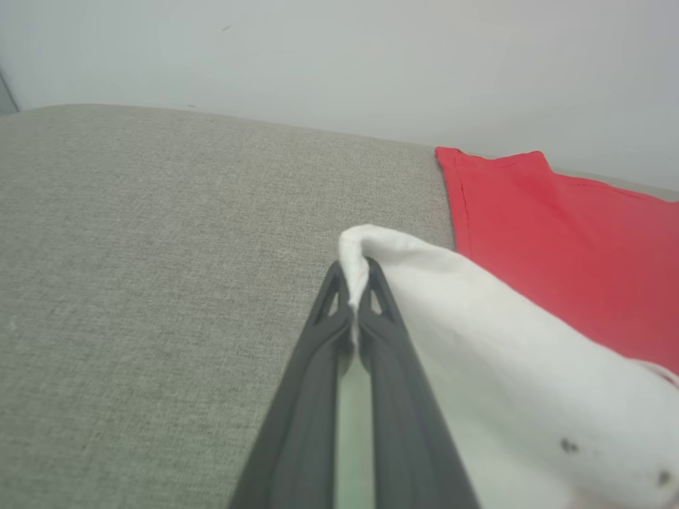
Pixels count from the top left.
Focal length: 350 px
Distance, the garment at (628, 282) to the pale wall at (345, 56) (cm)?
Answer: Close to 41.3 cm.
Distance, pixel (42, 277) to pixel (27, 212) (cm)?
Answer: Close to 6.4 cm.
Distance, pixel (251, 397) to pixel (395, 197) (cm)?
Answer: Close to 17.1 cm.
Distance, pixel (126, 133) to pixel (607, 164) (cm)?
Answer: Close to 64.0 cm.
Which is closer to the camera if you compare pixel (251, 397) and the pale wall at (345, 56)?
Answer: The closer one is pixel (251, 397).
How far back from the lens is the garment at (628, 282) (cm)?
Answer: Its depth is about 21.2 cm.
